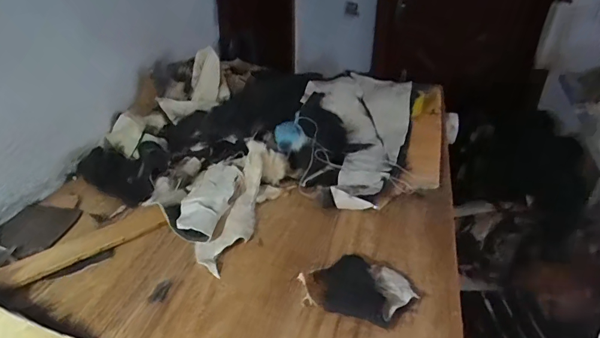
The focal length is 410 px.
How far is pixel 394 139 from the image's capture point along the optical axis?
3.142ft

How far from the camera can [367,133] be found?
0.978 meters

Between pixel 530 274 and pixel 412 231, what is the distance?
1448mm

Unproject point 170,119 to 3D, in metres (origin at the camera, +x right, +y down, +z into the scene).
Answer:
(-0.307, -0.117, 0.978)

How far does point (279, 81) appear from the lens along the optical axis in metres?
1.117

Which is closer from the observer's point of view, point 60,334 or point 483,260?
point 60,334

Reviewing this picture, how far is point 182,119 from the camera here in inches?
37.93

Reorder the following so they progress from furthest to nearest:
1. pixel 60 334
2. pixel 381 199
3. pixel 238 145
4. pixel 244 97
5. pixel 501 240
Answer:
pixel 501 240
pixel 244 97
pixel 238 145
pixel 381 199
pixel 60 334

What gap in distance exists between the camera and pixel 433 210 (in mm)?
759

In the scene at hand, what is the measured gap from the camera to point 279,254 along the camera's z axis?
66.0 centimetres

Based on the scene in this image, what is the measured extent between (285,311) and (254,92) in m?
0.674

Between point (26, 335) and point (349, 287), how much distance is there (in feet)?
1.358

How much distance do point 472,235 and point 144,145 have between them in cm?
158.5

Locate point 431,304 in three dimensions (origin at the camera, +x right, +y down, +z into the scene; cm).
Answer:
(17.7, 18.2, 55.5)

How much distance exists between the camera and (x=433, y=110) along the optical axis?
1.161 meters

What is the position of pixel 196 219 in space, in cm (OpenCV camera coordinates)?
(-16.9, 8.2, 67.1)

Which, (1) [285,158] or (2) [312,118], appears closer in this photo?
(1) [285,158]

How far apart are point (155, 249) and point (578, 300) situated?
163.7cm

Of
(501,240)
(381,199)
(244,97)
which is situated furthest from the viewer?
(501,240)

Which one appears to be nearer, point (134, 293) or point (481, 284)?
point (134, 293)

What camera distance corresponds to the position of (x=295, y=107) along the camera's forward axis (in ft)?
3.491

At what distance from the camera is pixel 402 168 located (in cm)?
83.7

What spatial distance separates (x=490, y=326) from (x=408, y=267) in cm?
96.9
